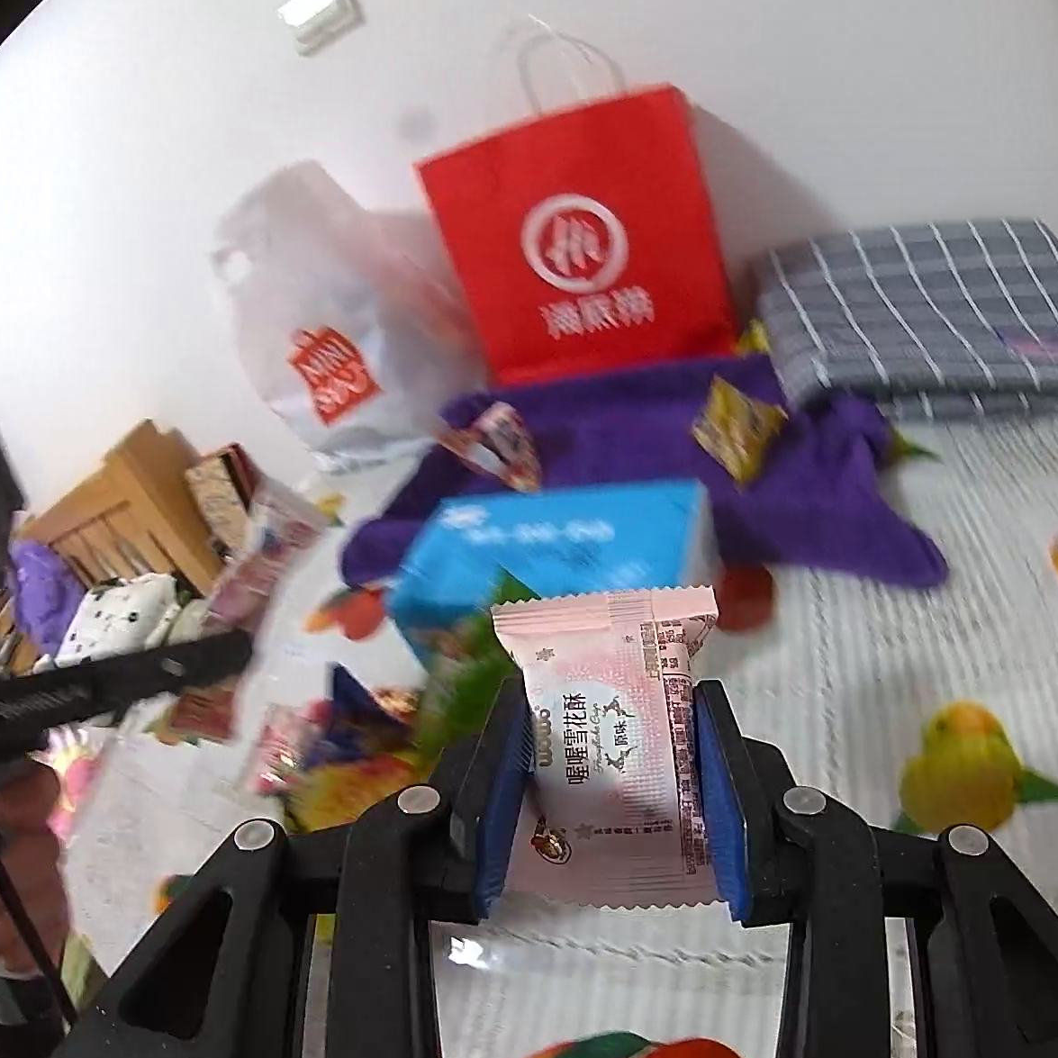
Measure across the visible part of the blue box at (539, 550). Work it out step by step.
Physical size ≈ 16.6 cm
Opposite edges: (392, 589), (709, 507)
Apparent size = sqrt((709 - 392)^2 + (589 - 507)^2) = 327 px
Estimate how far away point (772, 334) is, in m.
0.412
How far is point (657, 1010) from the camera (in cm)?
14.2
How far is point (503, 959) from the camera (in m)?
0.167
